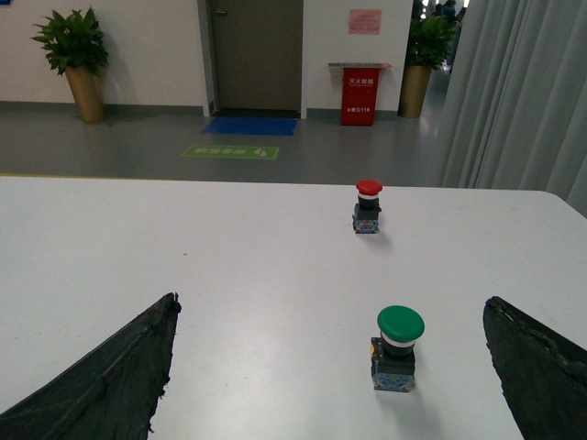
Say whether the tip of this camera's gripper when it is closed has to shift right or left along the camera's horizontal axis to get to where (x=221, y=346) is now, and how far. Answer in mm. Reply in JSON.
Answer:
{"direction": "left", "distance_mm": 81}

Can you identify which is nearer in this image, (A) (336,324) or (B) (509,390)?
(B) (509,390)

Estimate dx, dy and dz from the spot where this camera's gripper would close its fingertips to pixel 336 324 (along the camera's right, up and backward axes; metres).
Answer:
(0.037, -0.086, -0.294)

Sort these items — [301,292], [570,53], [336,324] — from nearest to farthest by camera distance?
[336,324], [301,292], [570,53]

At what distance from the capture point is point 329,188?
0.683 metres

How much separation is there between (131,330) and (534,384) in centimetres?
9.0

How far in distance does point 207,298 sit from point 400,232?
0.989ft

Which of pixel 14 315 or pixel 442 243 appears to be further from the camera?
pixel 442 243

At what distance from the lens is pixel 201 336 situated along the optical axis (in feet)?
1.243

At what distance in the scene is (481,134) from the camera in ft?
4.956

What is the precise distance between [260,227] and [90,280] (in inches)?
9.46

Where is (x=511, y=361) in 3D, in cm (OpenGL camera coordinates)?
(5.2, -3.3, -8.7)

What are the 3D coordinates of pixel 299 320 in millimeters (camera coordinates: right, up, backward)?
(5, -106, -401)

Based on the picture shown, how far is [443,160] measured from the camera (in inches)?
72.09

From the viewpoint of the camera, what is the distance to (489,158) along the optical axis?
4.573ft

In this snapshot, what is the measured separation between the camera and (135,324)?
84 millimetres

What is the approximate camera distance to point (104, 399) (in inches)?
2.62

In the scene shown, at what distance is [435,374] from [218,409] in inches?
7.84

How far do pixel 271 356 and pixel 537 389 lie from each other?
303 mm

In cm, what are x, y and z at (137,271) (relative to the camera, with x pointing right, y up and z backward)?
(-20.4, -6.2, -47.1)

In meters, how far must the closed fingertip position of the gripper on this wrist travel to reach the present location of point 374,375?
0.254

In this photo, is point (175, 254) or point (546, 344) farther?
point (175, 254)

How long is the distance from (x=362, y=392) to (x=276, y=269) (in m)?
0.196

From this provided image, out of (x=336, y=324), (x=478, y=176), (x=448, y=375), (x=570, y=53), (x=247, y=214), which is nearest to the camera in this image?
(x=448, y=375)

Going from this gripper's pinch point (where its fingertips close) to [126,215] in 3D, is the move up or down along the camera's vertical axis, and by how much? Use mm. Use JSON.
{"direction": "up", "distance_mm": 36}

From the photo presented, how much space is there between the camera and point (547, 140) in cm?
111.2

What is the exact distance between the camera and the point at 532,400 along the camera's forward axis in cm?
8.1
